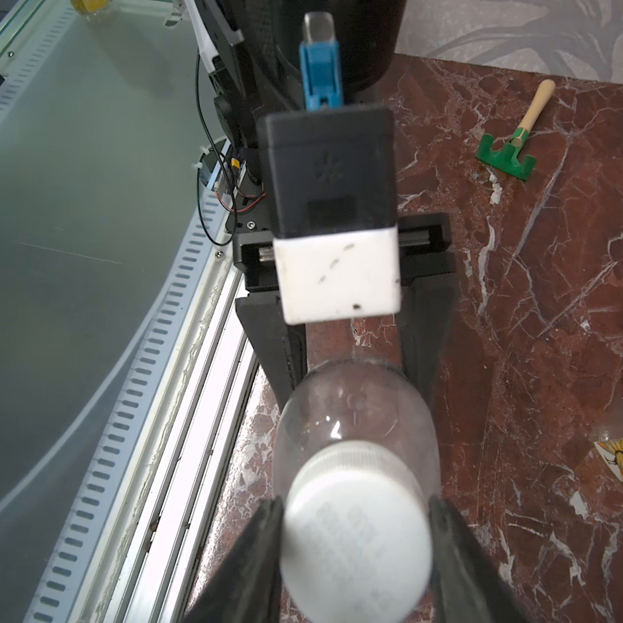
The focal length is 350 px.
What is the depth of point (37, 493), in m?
0.347
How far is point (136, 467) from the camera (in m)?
0.352
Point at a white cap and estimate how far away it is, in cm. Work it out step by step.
Position in the image: (355, 533)
Edge pixels: (283, 531), (429, 531)
Apparent span = 429 - 283 = 146 px
True span: about 3.6 cm
Depth = focal length * true span / apparent span = 350 * 3.6 / 146 = 8.6 cm
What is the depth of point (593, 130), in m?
0.487
